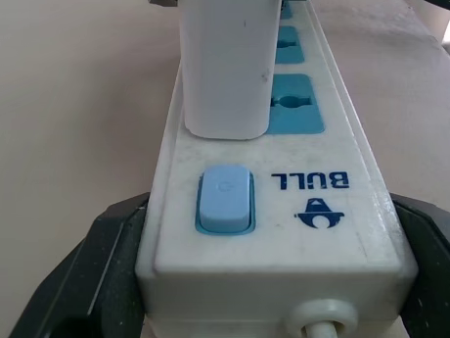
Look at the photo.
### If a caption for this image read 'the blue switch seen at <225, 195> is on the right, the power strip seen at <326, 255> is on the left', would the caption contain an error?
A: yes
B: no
A

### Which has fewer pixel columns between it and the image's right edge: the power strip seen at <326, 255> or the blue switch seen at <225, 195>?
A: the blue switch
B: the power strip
B

